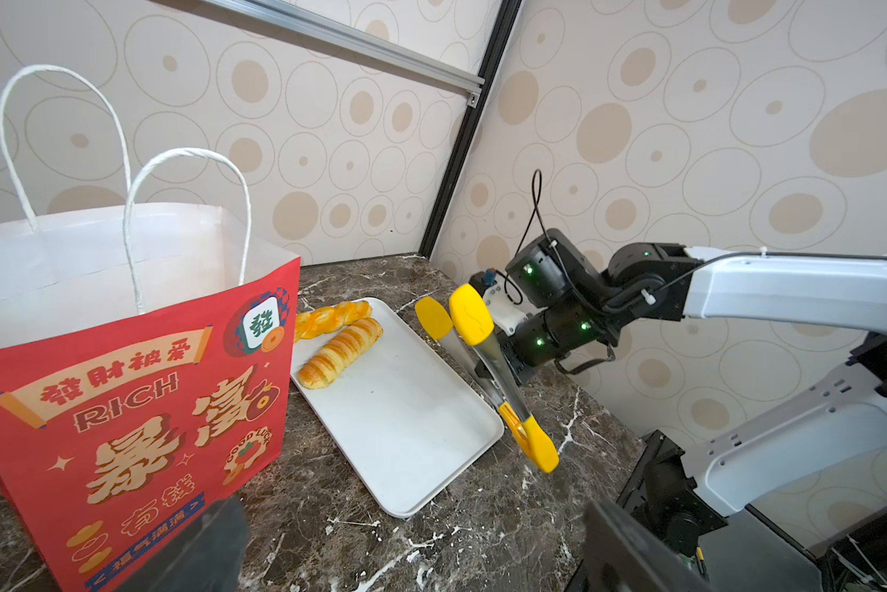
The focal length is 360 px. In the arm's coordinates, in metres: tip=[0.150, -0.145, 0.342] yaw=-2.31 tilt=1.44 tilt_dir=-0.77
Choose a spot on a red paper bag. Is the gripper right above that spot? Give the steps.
Red paper bag: at (121, 388)
Going straight down, the gripper lands: below the image
Offset right in the image ≈ -0.156 m
Offset up in the image ≈ 0.111 m
Image right, in the arm's axes = (cos(yaw), sin(yaw)) = (cos(-2.31), sin(-2.31)) = (-0.674, -0.739)
Image up, in the arm's axes = (-sin(yaw), cos(yaw)) = (0.739, -0.674)
Move = offset right × image right + offset up × image up = -0.156 × (-0.674, -0.739) + 0.111 × (0.739, -0.674) = (0.187, 0.040) m
New position = tip + move = (0.150, -0.145) + (0.187, 0.040) = (0.337, -0.105) m
Length of the move = √(0.187² + 0.040²) = 0.191 m
Lined up (within 0.02 m)? 0.191 ≥ 0.02, so no
